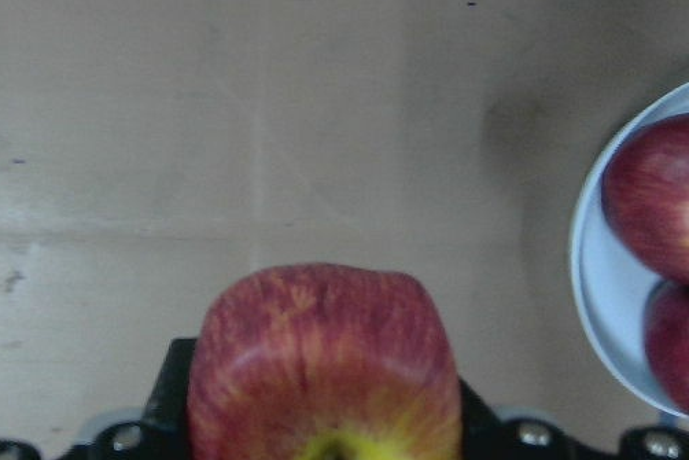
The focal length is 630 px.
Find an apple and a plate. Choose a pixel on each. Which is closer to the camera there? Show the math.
Apple: at (324, 371), depth: about 11.1 cm
Plate: at (614, 286), depth: about 32.5 cm
Depths: 11.1 < 32.5
Closer: apple
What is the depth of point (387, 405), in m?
0.11
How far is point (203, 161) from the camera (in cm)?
32.2
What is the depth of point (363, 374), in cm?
11.2
